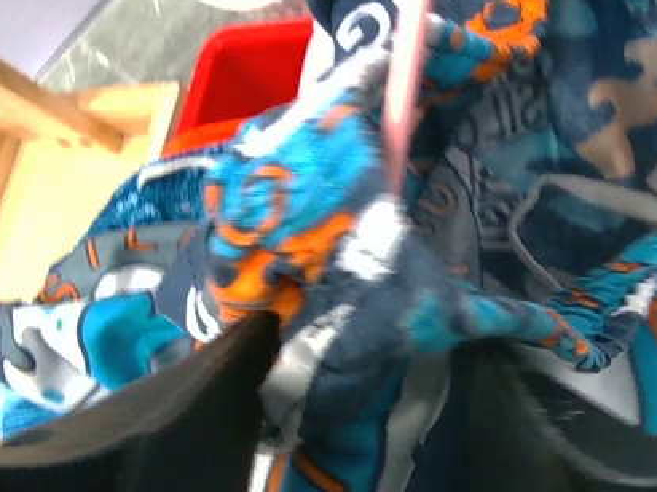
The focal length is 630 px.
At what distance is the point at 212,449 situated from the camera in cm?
9.7

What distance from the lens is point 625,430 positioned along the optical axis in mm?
76

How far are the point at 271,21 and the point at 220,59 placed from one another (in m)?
0.04

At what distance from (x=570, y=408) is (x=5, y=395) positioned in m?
0.29

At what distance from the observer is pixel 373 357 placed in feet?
0.35

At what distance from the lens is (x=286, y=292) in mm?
124

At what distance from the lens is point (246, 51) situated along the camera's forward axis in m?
0.40

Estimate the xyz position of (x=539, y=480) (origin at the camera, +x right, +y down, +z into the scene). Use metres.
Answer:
(0.022, 0.024, 0.062)

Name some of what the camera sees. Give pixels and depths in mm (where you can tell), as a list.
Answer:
- hanger (410,59)
- red tray (247,83): 419 mm

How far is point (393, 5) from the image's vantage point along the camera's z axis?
0.539 feet

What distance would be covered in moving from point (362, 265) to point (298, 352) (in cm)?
2.0

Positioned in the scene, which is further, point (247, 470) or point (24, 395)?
point (24, 395)

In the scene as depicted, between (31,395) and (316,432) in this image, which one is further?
(31,395)

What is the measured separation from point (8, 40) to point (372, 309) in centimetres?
62.3

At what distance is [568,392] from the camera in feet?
0.30

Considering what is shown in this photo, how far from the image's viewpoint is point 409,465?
0.424ft

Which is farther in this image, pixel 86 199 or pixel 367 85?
pixel 86 199

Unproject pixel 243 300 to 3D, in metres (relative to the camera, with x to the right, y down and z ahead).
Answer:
(-0.017, 0.011, 0.127)
